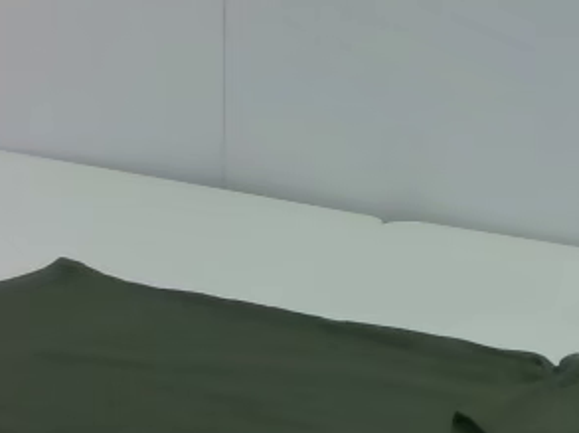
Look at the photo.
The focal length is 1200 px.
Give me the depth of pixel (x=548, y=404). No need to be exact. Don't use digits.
Sixty-two centimetres.
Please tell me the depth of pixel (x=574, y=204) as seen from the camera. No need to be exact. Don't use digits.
Ninety-nine centimetres.
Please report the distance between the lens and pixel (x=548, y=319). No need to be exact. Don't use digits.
Seventy-nine centimetres.
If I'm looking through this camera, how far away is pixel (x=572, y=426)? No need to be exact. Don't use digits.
Sixty centimetres.
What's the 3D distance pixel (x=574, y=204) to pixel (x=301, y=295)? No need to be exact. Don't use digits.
Twenty-eight centimetres.
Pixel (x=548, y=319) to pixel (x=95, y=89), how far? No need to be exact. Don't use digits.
Sixty-two centimetres.
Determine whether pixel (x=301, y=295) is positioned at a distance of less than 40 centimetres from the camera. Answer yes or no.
No.
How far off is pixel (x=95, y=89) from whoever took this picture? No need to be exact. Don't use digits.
One hundred twenty-four centimetres.
